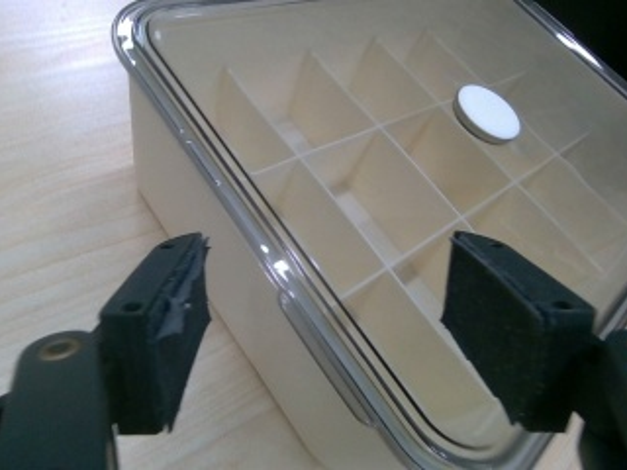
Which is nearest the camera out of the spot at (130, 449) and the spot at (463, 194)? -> spot at (130, 449)
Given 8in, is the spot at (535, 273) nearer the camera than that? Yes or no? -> Yes
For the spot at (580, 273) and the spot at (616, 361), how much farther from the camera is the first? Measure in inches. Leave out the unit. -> 6
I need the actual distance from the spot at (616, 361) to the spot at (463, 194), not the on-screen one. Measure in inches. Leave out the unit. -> 8
